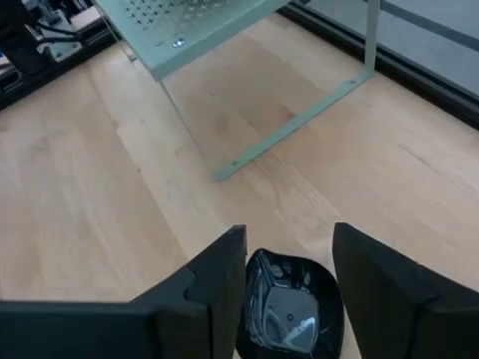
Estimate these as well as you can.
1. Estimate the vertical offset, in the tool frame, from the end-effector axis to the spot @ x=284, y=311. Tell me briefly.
Looks like 12.1 centimeters down.
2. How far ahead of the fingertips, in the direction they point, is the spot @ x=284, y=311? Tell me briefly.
Around 9.7 centimeters to go.
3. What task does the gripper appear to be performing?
The gripper appears to be grasping or releasing a dark, glossy container.
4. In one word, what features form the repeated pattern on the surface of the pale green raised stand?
Holes
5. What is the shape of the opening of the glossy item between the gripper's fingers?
A rounded square
